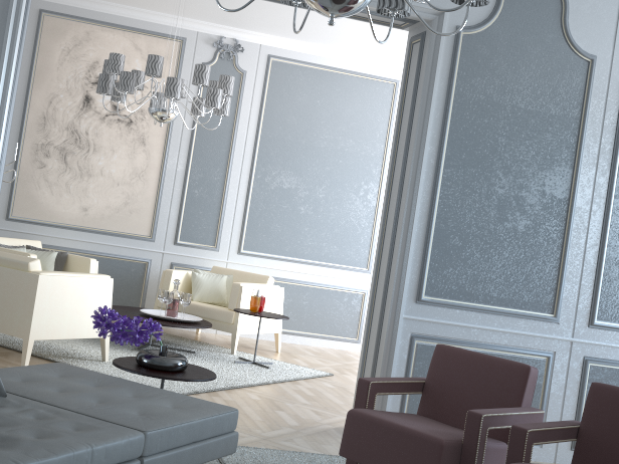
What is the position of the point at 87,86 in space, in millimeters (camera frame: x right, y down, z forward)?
(-1929, -1265, 7615)

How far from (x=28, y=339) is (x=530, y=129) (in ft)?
9.84

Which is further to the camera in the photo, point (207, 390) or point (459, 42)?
point (207, 390)

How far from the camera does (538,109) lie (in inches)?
188

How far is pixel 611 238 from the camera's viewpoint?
16.2ft

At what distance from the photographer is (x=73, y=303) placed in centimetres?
530

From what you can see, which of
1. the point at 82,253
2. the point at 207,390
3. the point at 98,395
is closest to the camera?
the point at 98,395

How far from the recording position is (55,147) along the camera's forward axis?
756cm

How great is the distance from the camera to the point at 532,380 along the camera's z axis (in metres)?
3.56

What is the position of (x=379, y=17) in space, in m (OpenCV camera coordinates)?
(0.37, -1.13, 4.68)

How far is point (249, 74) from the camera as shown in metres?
8.03

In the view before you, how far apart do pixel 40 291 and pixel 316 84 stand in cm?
394

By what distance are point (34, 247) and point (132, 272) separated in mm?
982

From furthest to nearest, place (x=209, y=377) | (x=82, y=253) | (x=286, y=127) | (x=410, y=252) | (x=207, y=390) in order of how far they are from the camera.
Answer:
(x=286, y=127) → (x=82, y=253) → (x=207, y=390) → (x=410, y=252) → (x=209, y=377)

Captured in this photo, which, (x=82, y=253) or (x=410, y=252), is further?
(x=82, y=253)

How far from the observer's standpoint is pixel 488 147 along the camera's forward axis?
4705mm

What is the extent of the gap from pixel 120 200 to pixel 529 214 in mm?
4077

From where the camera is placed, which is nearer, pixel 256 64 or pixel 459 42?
pixel 459 42

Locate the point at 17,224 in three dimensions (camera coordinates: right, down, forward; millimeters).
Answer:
(-2502, -63, 7488)

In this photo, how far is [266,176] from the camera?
812 cm

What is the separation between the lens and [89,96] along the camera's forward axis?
25.0 ft

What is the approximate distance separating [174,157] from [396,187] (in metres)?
3.55

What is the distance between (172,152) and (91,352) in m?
2.50
